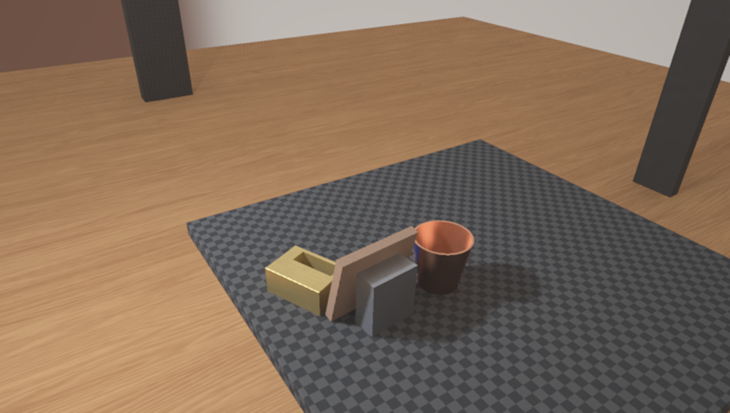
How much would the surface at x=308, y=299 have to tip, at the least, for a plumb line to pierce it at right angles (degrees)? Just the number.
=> 90
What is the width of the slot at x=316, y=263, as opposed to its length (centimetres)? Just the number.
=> 2.5
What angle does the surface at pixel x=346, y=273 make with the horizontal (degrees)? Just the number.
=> 76
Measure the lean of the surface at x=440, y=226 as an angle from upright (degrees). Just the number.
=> 10
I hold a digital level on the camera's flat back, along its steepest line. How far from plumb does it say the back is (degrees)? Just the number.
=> 31
